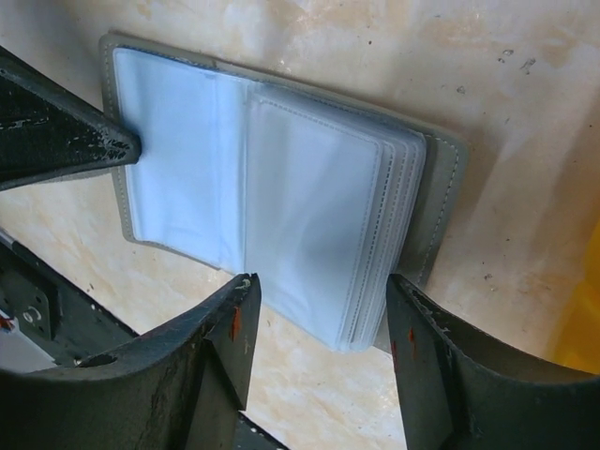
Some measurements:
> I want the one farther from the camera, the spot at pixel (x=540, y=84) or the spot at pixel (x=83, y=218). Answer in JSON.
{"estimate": "spot at pixel (x=83, y=218)"}
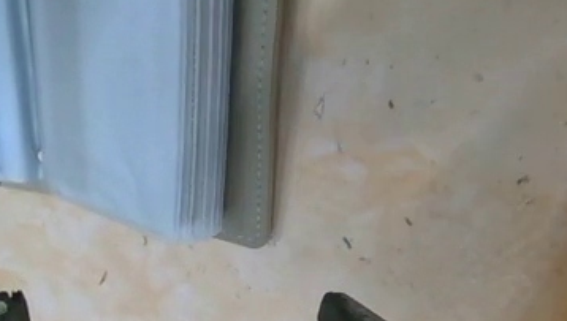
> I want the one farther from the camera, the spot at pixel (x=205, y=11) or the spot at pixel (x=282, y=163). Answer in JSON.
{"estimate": "spot at pixel (x=282, y=163)"}
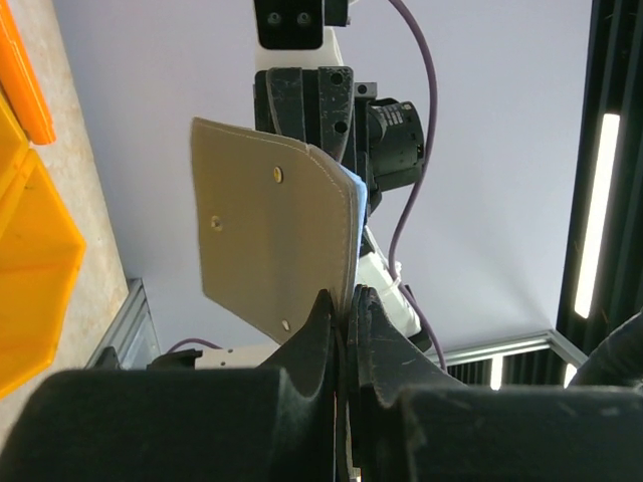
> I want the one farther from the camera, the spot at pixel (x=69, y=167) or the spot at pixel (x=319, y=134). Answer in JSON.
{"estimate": "spot at pixel (x=69, y=167)"}
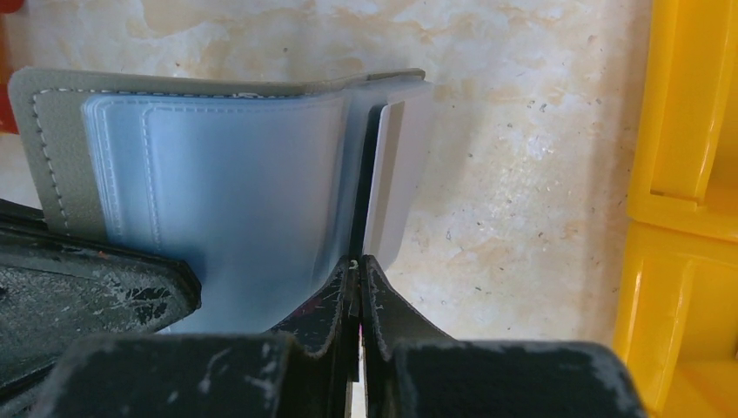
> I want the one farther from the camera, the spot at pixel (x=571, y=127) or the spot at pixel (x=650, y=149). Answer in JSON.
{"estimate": "spot at pixel (x=571, y=127)"}
